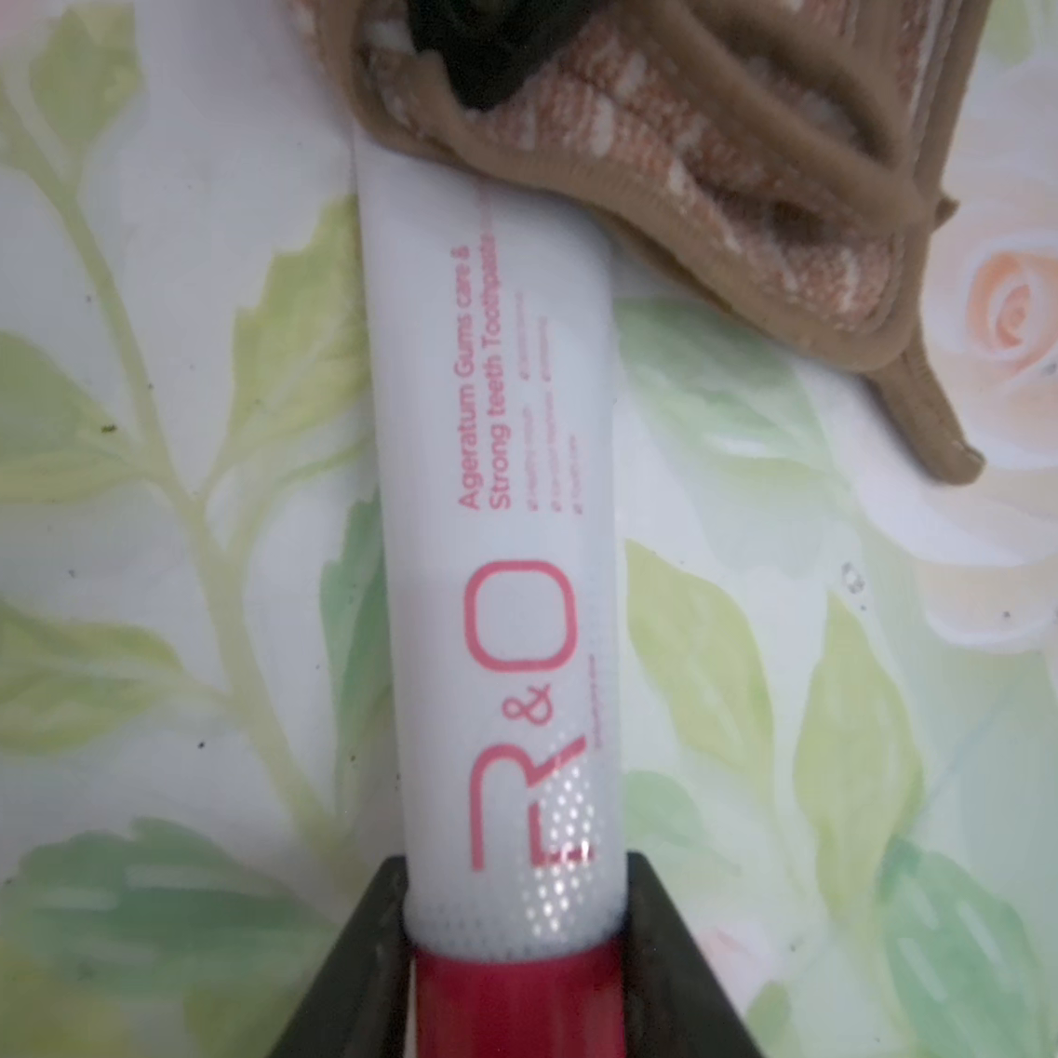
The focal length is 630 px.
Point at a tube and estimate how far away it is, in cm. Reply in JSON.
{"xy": [486, 258], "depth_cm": 9.3}
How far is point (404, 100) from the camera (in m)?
0.096
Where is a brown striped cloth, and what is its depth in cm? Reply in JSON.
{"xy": [746, 129], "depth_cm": 9.3}
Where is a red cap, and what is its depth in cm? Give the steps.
Position in the image: (516, 1029)
Edges: (416, 1032), (623, 1027)
Span in the image = √((623 - 416)² + (1032 - 1027)²) = 207 px
Physical span ≈ 2.7 cm
Depth = focal length × physical span / span in the image = 630 × 2.7 / 207 = 8.2 cm
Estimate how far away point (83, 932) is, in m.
0.091
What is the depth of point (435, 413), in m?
0.089
